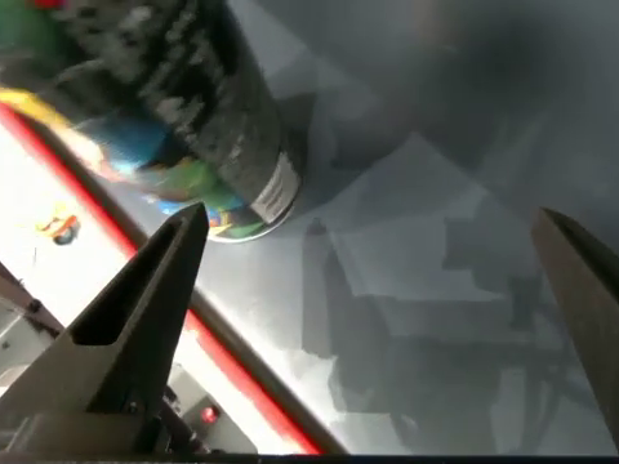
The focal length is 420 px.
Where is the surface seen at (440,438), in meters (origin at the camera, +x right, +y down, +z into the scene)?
(0.057, 0.091, 0.178)

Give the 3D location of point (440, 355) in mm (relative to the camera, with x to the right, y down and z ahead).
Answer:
(60, 56, 185)

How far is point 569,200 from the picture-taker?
0.639ft

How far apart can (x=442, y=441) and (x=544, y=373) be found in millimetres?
55

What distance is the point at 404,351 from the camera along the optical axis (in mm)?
188

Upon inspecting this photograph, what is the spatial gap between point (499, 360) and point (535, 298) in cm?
3.3

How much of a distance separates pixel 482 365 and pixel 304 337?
0.268 ft

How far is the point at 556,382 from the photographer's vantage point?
17.7 centimetres

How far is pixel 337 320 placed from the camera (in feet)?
0.641

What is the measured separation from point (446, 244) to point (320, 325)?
0.234 feet

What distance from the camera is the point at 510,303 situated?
18.6 cm

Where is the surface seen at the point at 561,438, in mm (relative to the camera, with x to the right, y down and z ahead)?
(109, 90, 172)

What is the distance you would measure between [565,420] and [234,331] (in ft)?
0.506

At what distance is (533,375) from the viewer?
179 millimetres

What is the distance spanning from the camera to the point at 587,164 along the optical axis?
19.6cm

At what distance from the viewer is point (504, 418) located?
0.579 feet

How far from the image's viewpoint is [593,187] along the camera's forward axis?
19.4 centimetres
